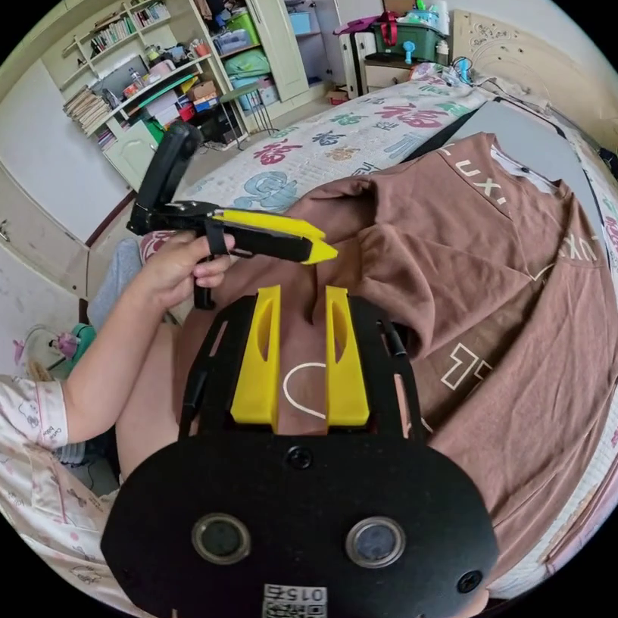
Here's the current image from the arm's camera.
Prompt: Let me know the depth of pixel x=345, y=276.
Response: 9.7 inches

Prompt: Is pixel x=357, y=104 in excess of 40 inches from the lens? Write 1 for yes and 0 for no.
Response: 0

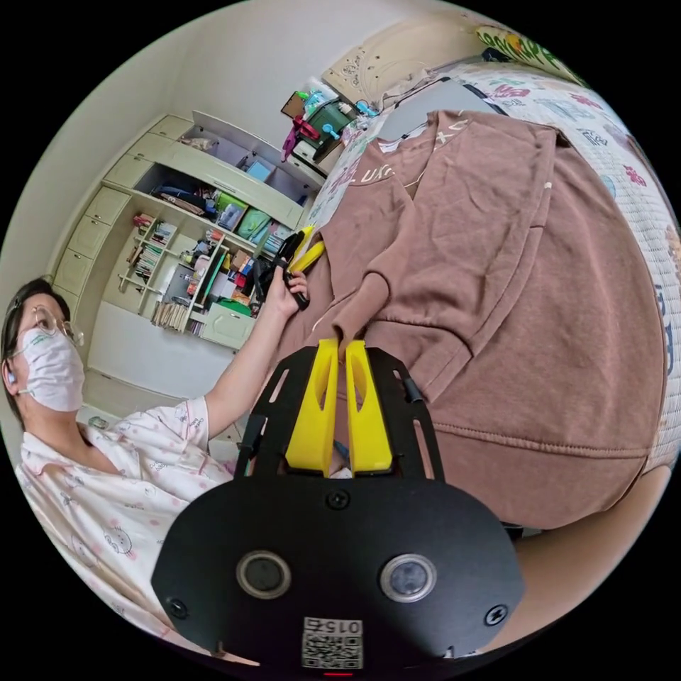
Prompt: Let me know the depth of pixel x=201, y=319.
Response: 77.6 inches

Prompt: Is pixel x=192, y=266 in excess of 170 inches from the lens? Write 1 for yes and 0 for no.
Response: 0

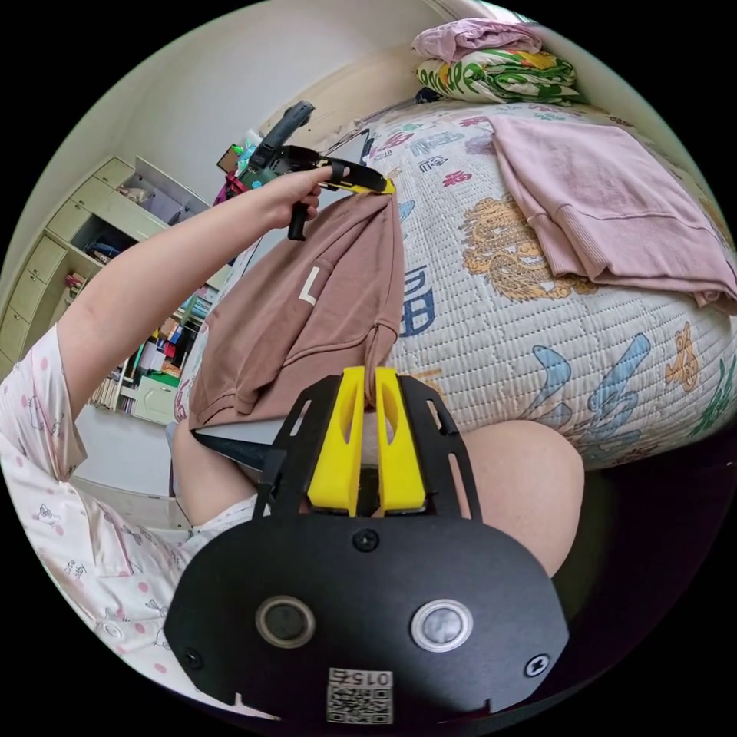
Prompt: Let me know the depth of pixel x=239, y=217.
Response: 7.7 inches

Prompt: Is pixel x=426, y=363 in excess of 10 inches from the lens? Write 1 for yes and 0 for no.
Response: 0

